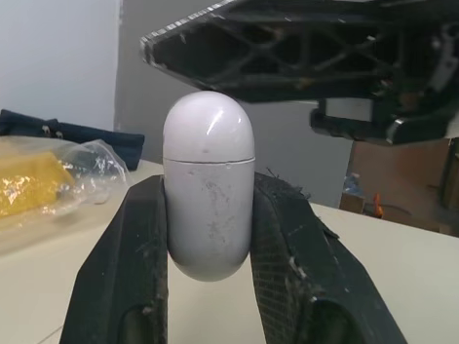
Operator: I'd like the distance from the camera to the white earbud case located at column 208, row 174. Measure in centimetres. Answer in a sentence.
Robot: Relative to the camera, the white earbud case located at column 208, row 174 sits at a depth of 7.8 cm.
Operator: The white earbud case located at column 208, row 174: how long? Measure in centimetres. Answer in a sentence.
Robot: Taking its longest dimension, the white earbud case located at column 208, row 174 measures about 4.3 cm.
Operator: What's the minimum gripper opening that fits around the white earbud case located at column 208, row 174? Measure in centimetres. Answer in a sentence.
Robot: The estimated width of the white earbud case located at column 208, row 174 is 2.0 cm.
